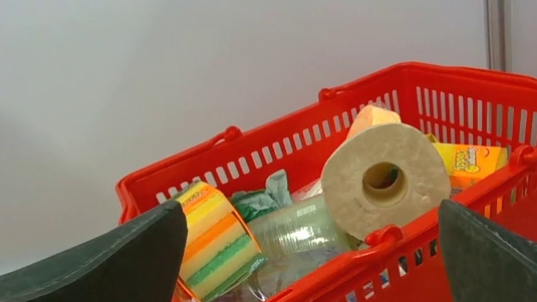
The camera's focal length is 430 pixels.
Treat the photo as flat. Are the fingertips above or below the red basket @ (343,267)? Above
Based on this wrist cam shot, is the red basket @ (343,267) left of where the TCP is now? No
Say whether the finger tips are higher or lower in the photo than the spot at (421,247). Higher
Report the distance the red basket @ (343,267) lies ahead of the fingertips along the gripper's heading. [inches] 1.6
